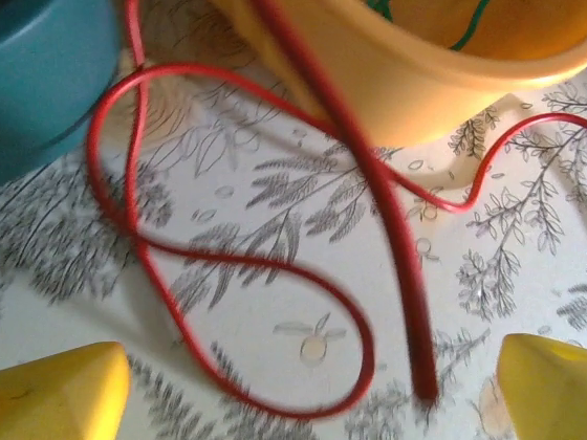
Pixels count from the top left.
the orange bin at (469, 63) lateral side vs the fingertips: Right.
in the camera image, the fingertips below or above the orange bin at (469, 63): Below.
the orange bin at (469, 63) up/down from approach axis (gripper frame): 6.3 cm up.
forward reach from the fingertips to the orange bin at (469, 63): 1.9 cm.
